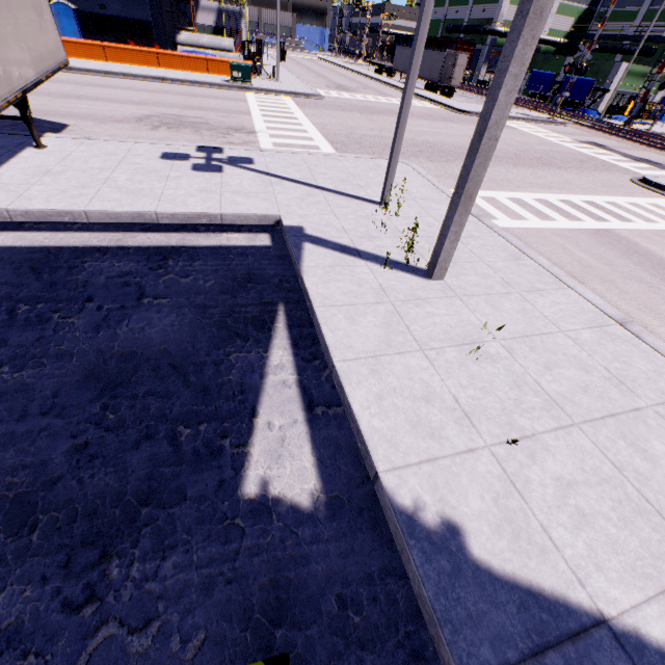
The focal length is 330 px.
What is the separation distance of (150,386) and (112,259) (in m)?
3.22

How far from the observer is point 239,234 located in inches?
294

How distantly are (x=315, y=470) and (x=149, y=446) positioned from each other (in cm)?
199

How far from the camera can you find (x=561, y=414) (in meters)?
3.95

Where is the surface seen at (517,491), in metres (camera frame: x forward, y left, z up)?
(3.16, -1.76, -1.51)

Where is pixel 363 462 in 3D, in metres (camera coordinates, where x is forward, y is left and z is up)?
(4.13, -0.38, -1.62)

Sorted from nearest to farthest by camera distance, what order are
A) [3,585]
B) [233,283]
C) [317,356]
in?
[3,585], [317,356], [233,283]

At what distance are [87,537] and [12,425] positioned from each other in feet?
5.77

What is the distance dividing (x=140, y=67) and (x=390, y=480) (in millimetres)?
31508

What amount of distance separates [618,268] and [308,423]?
8.36 m

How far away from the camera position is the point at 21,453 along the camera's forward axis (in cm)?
370

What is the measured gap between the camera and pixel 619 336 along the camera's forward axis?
17.4 feet

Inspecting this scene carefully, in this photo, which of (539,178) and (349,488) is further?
(539,178)

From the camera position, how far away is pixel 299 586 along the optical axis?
10.5 feet

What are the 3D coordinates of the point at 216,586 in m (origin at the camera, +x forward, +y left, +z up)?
(3.11, 1.08, -2.38)

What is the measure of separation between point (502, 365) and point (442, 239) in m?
2.28

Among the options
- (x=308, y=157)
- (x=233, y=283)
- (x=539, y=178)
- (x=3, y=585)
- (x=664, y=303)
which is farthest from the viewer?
(x=539, y=178)

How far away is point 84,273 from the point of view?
5887mm

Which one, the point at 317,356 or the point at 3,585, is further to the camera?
the point at 317,356

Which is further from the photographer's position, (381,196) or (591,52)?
(591,52)

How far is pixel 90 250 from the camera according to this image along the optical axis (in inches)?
250

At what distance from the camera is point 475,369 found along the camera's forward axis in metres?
4.35

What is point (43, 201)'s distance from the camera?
649cm
